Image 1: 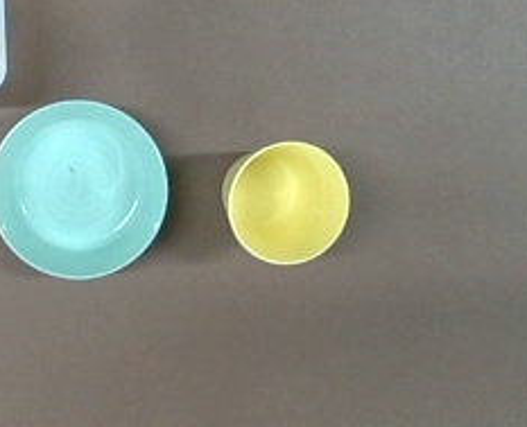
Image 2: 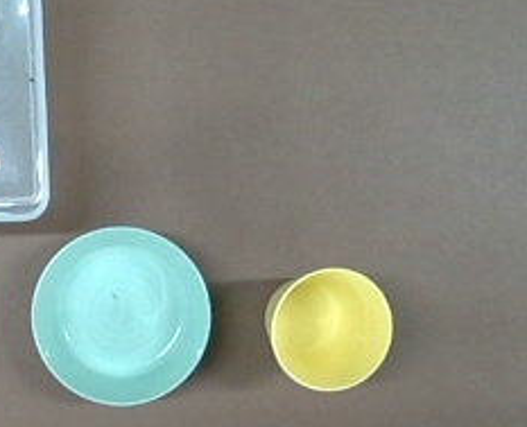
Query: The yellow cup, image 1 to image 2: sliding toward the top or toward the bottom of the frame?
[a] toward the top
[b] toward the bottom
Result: [b]
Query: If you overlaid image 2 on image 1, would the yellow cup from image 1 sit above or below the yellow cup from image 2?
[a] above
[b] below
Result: [a]
